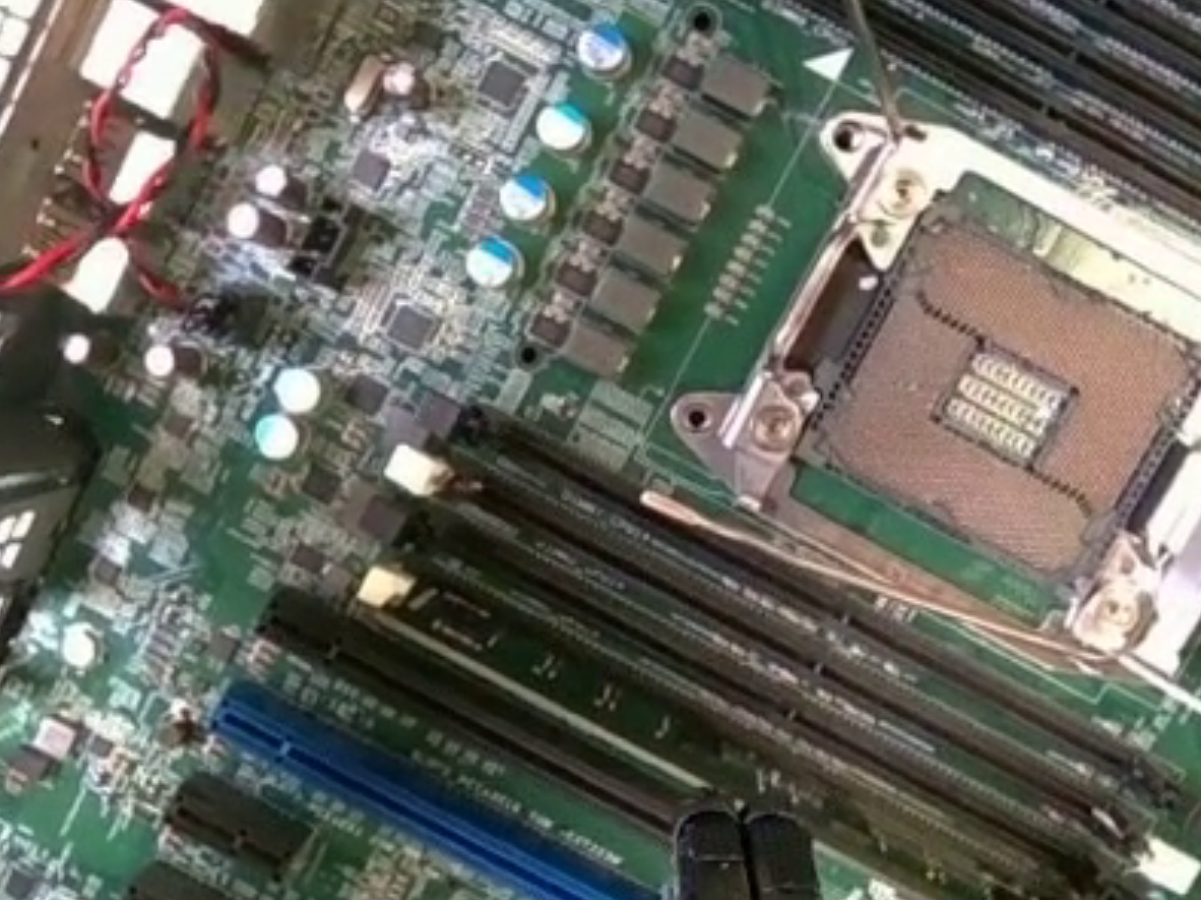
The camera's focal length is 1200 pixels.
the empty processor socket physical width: 6 centimeters
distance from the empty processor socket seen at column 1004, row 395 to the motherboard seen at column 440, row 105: 11 centimeters
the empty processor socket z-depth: 22 centimeters
